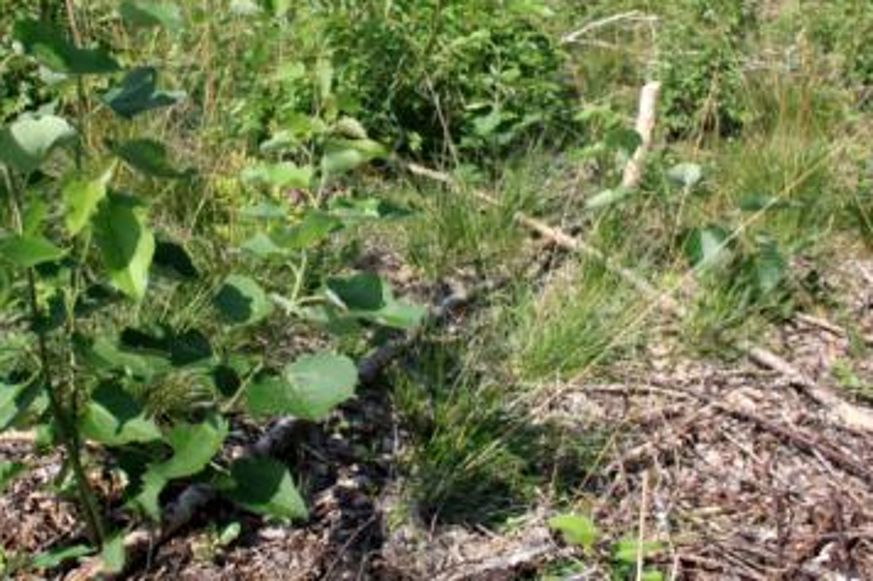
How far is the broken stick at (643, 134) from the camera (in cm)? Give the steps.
Edges: (654, 79), (629, 189)
True size ≈ 36.3 cm
Size in the image = √((654 − 629)² + (189 − 79)²) = 113 px
Focal length ≈ 930 px
Depth = focal length × true size ÷ size in the image = 930 × 36.3 ÷ 113 = 298.8 cm
